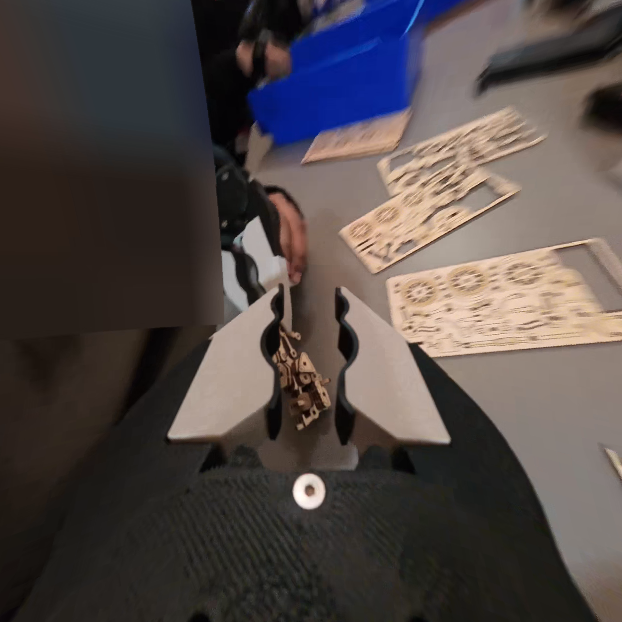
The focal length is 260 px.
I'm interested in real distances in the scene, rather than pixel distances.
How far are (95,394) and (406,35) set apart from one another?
554mm

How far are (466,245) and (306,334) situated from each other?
182 mm

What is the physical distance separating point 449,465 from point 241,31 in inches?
42.78

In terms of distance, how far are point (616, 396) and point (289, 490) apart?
22.5cm

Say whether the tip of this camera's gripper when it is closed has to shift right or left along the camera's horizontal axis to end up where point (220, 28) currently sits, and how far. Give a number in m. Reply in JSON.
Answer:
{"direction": "left", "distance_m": 0.258}

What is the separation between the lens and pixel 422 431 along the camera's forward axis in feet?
0.21

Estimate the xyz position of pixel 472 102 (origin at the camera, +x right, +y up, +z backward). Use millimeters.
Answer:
(237, 306, -383)

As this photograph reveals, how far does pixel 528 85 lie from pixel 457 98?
3.42 inches

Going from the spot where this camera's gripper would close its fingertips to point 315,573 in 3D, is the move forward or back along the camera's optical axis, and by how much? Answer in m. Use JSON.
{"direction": "back", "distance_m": 0.112}

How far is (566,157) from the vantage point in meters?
0.27

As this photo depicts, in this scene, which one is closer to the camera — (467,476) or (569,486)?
(467,476)

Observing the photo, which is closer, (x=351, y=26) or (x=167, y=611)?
(x=167, y=611)

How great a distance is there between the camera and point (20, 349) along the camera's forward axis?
0.632 feet

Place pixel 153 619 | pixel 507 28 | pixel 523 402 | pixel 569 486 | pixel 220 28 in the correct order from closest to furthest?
pixel 153 619
pixel 569 486
pixel 523 402
pixel 507 28
pixel 220 28

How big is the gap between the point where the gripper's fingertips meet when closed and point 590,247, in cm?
24.1

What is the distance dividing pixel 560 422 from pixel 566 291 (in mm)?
102

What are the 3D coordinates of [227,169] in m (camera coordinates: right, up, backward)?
(-0.075, 0.127, -0.235)

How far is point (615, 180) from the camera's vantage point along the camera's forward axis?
0.24 meters

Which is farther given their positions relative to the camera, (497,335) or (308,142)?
(308,142)

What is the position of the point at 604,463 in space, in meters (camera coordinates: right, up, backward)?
(0.168, -0.087, -0.149)

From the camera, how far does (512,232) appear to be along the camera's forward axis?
0.25 metres

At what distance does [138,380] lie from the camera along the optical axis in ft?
0.88

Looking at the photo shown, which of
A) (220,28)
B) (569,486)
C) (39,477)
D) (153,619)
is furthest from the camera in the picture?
(220,28)

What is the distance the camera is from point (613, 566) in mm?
129

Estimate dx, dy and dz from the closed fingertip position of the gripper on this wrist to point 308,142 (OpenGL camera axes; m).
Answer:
(-0.005, 0.317, -0.361)

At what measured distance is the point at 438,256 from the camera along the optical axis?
0.27m

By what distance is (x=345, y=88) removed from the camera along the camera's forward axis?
1.382ft
